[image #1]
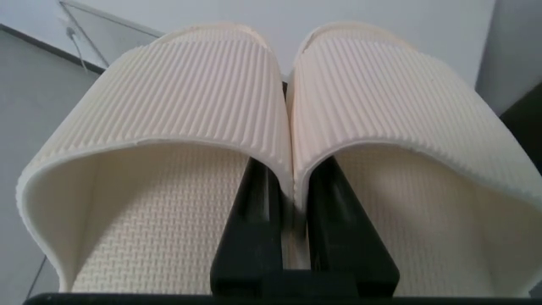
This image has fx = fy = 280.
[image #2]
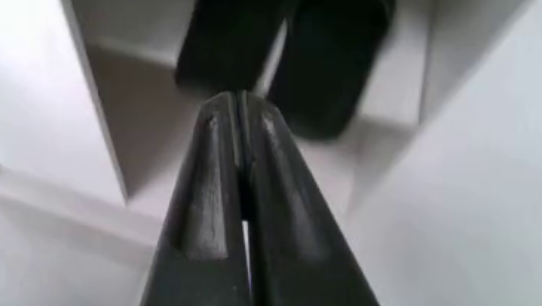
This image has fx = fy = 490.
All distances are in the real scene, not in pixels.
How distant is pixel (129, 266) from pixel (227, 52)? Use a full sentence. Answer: Measured in 3D, the distance from pixel (227, 52) to pixel (129, 266) is 41.1 cm.
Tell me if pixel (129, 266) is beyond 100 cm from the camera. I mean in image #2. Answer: no
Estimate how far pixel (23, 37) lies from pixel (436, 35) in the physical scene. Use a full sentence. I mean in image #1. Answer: The distance separating pixel (436, 35) and pixel (23, 37) is roughly 155.2 cm.
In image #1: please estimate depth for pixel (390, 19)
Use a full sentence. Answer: Judging by eye, pixel (390, 19) is 39.7 cm from the camera.
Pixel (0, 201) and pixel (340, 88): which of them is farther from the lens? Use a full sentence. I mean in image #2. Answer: Comparing how far pixel (0, 201) and pixel (340, 88) are from the camera, the farther is pixel (0, 201).
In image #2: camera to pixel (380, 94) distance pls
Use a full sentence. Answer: The depth of pixel (380, 94) is 43.5 cm.
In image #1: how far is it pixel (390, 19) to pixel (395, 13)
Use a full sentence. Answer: As the crow flies, pixel (390, 19) to pixel (395, 13) is 0.9 cm.
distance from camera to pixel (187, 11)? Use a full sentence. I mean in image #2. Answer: Pixel (187, 11) has a depth from the camera of 45.3 cm.
